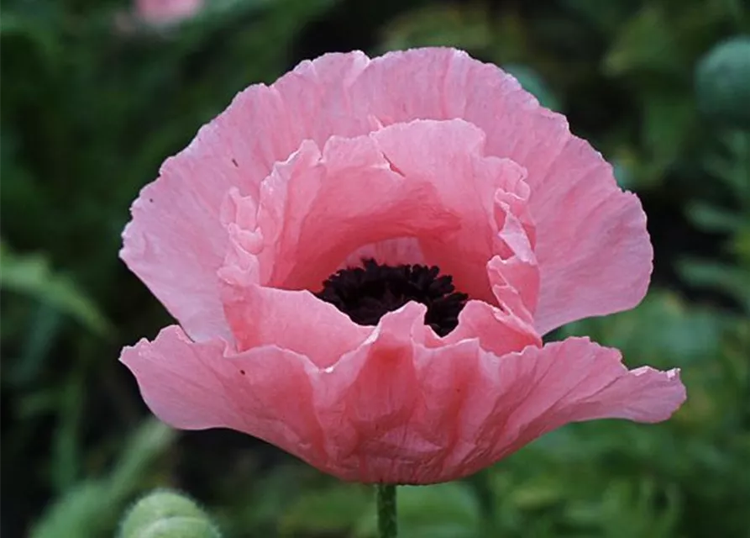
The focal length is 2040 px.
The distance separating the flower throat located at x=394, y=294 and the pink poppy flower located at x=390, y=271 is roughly 7 millimeters.
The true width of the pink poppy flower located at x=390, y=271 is 100 millimeters.
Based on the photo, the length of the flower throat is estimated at 29 millimeters.
